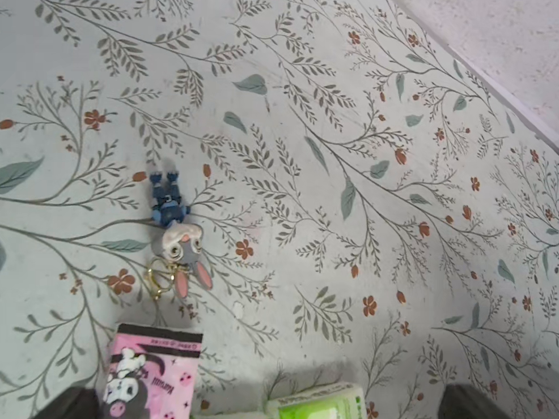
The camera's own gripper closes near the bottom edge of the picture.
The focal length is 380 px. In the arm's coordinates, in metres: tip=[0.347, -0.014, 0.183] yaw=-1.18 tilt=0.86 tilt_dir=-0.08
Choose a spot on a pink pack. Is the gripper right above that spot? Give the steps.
Pink pack: pixel (153, 355)
Going straight down, the gripper lands at: (159, 346)
Error right in the picture ≈ -0.003 m
Error up in the picture ≈ -0.005 m
Picture right, in the arm's axes = (cos(yaw), sin(yaw)) = (cos(-1.18), sin(-1.18)) = (0.381, -0.925)
Picture up, in the arm's axes = (-sin(yaw), cos(yaw)) = (0.925, 0.381)
Move = error right * picture right + error up * picture up = -0.003 * (0.381, -0.925) + (-0.005) * (0.925, 0.381) = (-0.006, 0.001) m
New position = tip + move = (0.347, -0.014) + (-0.006, 0.001) = (0.341, -0.013) m
Distance to move = sqrt((-0.006)^2 + 0.001^2) = 0.006 m
Lined up (within 0.02 m)? 0.006 < 0.02, so yes
